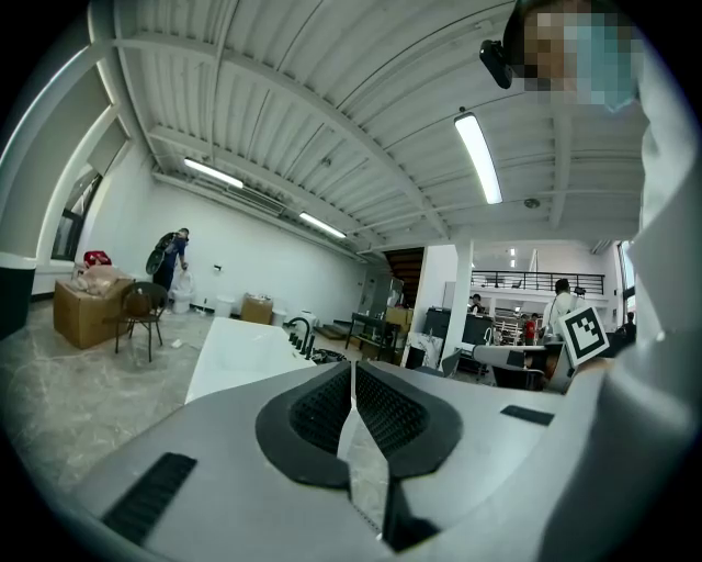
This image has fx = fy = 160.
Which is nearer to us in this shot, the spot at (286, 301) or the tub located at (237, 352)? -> The tub located at (237, 352)
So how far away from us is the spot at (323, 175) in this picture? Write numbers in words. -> Two hundred forty-four centimetres
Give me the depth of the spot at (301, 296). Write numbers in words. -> Four hundred fifty-six centimetres
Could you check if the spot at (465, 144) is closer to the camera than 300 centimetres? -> Yes
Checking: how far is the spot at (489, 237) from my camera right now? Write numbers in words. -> Two hundred thirty-nine centimetres
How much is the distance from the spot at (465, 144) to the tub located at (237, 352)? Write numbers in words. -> Two hundred seventy-six centimetres
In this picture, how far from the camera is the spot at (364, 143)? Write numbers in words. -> One hundred fifty centimetres
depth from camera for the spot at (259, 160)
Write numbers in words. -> Two hundred twenty-two centimetres
